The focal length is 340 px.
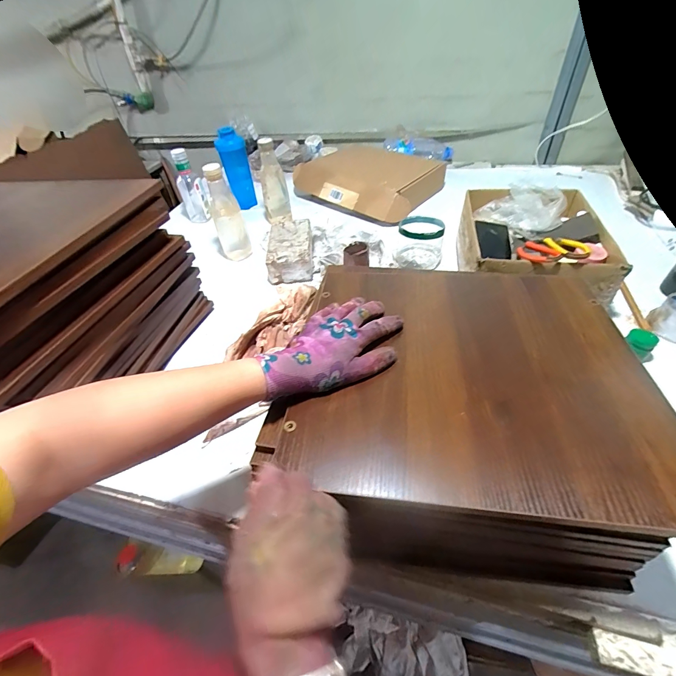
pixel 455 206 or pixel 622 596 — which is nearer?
pixel 622 596

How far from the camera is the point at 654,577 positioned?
364 millimetres

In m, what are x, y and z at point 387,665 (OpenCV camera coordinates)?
(0.108, 0.716, 0.746)

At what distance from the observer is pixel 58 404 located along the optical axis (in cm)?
26.9

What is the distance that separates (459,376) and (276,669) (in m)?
0.291

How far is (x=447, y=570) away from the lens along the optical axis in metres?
0.379

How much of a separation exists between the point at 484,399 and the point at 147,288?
1.699 feet

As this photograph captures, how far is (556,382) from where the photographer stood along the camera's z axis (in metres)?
0.357

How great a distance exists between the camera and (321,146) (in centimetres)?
136.9

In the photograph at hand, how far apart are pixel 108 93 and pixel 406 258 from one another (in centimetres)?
214.7

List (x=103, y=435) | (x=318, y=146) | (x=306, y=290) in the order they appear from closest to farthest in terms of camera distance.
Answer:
(x=103, y=435) → (x=306, y=290) → (x=318, y=146)

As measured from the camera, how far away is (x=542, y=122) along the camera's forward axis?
1178 mm

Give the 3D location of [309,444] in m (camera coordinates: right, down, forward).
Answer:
(-0.028, 0.104, 0.334)

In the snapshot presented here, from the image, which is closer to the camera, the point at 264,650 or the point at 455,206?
the point at 264,650

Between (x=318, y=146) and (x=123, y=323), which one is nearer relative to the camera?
(x=123, y=323)

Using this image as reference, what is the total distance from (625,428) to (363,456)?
247 mm

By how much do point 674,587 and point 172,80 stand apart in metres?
2.516

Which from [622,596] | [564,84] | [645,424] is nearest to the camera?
[645,424]

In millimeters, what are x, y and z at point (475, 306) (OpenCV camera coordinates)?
(186, -43, 464)

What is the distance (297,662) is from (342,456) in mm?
146

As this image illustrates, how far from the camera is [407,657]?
72.7 cm

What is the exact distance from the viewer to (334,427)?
0.346 m

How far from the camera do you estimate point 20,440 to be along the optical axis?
0.793 ft
